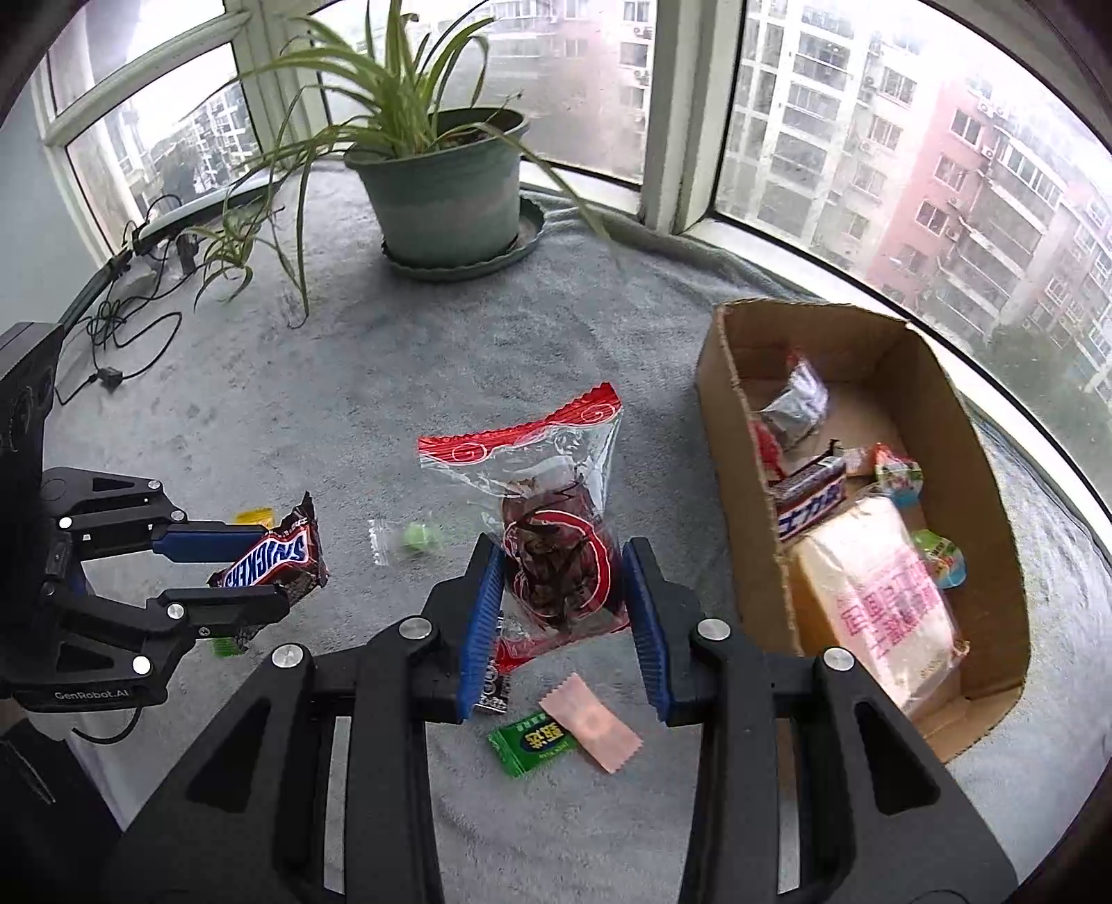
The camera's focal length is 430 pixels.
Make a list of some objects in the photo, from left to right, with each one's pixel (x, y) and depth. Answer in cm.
- green plant pot: [459, 206], 27.7 cm
- green candy wrapper: [522, 745], 15.5 cm
- green plant saucer: [532, 219], 37.0 cm
- pink candy packet: [573, 704], 16.3 cm
- white bread package: [859, 583], 14.8 cm
- colorful wrapped candy: [900, 479], 19.9 cm

